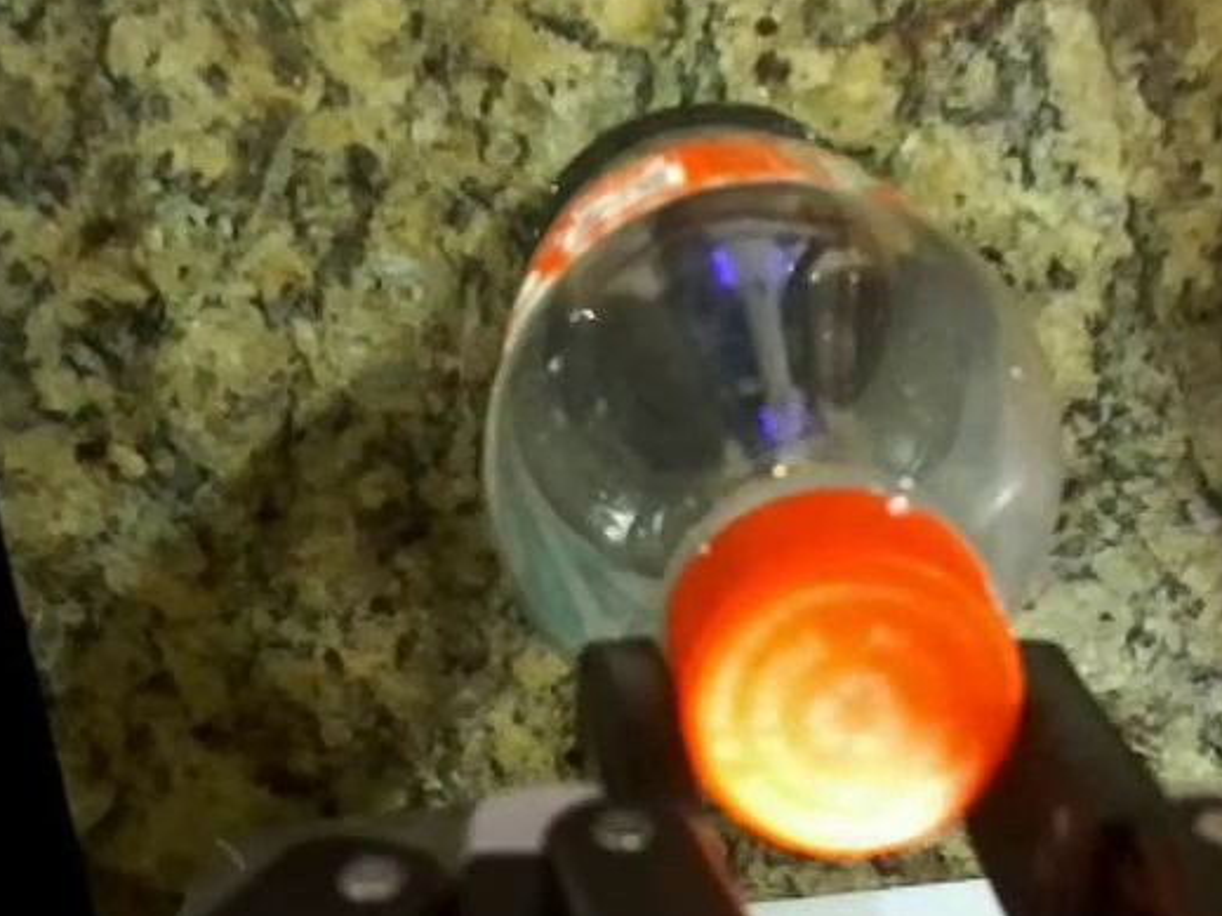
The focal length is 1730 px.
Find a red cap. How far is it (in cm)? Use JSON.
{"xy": [844, 646], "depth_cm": 15.3}
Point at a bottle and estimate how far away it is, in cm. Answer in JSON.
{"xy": [768, 429], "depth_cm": 19.1}
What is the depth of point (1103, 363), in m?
0.359
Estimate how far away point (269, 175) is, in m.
0.350
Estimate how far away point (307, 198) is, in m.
0.351
